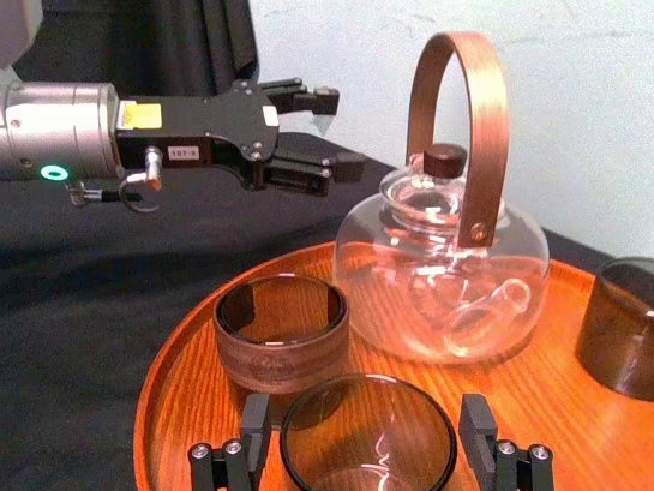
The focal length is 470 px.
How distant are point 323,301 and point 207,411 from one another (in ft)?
0.292

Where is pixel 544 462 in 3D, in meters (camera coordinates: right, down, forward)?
(0.067, 0.067, 0.140)

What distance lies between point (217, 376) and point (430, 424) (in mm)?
152

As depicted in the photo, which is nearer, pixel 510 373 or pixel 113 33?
pixel 510 373

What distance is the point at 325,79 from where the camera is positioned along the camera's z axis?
763 mm

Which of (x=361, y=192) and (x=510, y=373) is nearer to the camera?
(x=510, y=373)

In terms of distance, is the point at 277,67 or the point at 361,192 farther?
the point at 277,67

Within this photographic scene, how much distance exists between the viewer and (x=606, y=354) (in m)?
0.263

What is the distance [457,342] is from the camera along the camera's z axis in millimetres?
264

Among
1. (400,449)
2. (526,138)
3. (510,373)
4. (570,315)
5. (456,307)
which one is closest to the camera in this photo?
(400,449)

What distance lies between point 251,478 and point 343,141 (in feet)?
2.185

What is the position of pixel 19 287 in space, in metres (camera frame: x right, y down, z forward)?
(-0.255, 0.035, 0.401)

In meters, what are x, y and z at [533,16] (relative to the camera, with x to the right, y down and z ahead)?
(0.195, -0.216, 0.443)

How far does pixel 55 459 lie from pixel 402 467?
17.9 cm

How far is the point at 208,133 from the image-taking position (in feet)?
0.982

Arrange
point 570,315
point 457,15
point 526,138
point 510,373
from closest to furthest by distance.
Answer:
1. point 510,373
2. point 570,315
3. point 526,138
4. point 457,15

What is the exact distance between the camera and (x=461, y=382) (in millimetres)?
277

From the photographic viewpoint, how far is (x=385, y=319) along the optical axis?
28.1cm

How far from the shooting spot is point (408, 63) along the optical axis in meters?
0.598

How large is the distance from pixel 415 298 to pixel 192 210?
1.118ft

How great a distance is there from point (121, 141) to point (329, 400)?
0.653ft

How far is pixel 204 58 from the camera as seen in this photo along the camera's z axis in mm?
928

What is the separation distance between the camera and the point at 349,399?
19.9 cm
